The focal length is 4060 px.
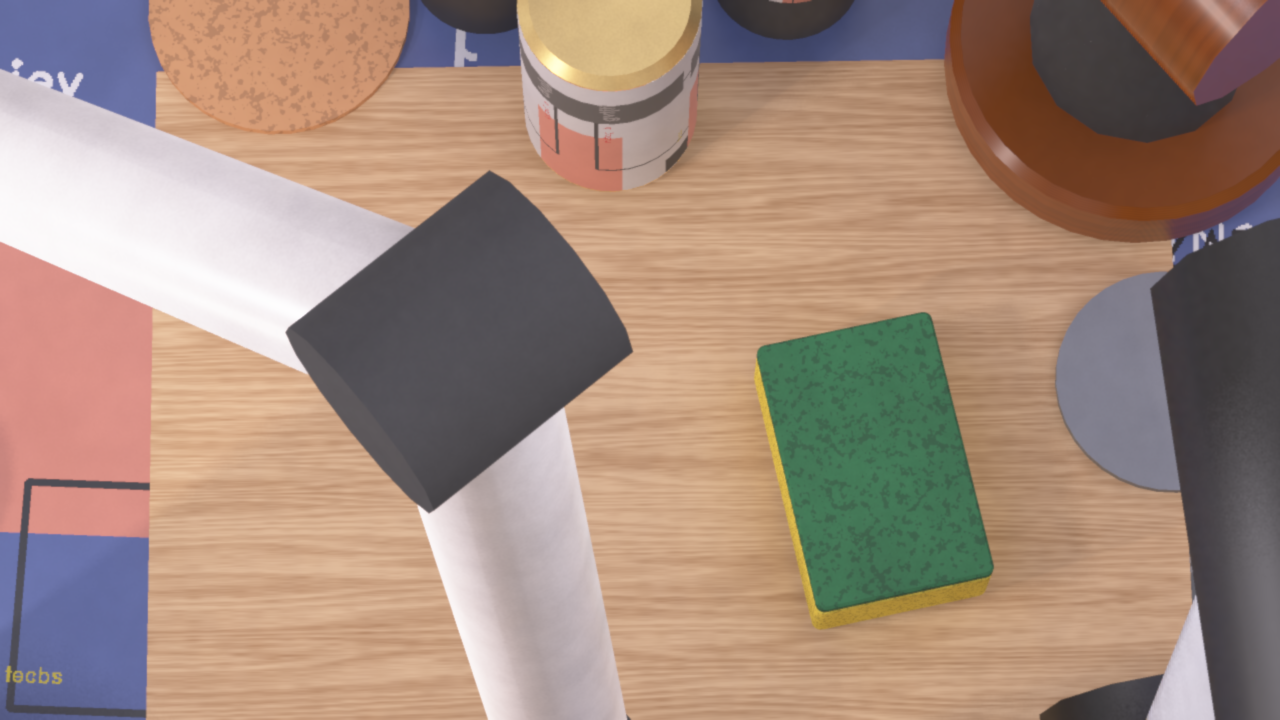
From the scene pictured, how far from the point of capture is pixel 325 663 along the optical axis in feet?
4.920

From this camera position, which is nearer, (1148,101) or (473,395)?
(473,395)

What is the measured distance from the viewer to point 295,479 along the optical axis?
59.79 inches

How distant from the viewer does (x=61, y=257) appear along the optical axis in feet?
3.236

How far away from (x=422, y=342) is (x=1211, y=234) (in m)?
0.718

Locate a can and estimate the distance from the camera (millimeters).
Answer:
(610, 86), 1436 millimeters

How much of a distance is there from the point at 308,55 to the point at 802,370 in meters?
0.233

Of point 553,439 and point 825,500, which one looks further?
point 825,500

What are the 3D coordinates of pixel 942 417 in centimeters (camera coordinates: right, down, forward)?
(11.1, 2.1, 148.8)

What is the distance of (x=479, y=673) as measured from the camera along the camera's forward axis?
1128 mm

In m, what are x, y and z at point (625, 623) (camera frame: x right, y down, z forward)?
(-0.005, 0.098, 1.504)

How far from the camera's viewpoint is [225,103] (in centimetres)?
155.5

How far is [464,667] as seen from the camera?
4.919 feet

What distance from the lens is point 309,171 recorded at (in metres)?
1.552

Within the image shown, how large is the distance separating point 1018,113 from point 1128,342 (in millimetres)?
96

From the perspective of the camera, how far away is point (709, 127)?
5.110 ft

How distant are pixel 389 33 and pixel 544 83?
12.5 cm
